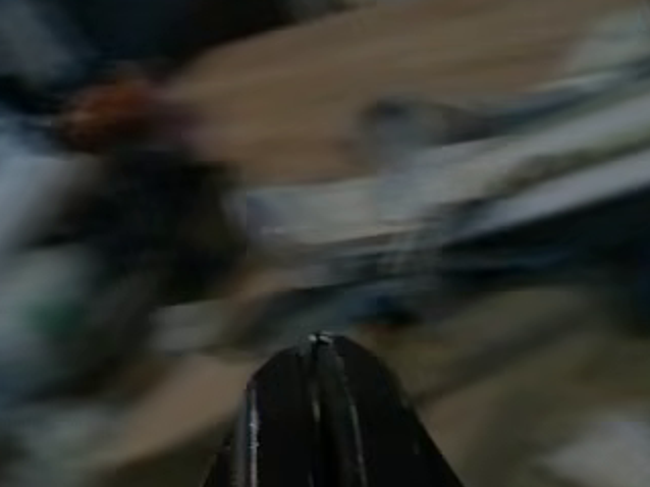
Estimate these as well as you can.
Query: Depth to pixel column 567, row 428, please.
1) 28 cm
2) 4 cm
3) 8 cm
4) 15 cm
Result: 1
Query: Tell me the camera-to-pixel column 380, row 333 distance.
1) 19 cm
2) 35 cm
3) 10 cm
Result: 2
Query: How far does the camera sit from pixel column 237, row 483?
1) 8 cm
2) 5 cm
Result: 1
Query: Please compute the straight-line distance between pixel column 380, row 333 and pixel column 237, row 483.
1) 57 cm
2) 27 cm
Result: 2
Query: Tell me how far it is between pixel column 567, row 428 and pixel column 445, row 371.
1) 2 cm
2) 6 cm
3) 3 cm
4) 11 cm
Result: 2
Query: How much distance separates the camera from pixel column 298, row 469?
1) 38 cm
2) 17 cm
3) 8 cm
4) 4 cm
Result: 3
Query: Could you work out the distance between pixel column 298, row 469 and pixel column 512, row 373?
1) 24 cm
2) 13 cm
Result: 1
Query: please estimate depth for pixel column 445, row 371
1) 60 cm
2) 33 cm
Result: 2
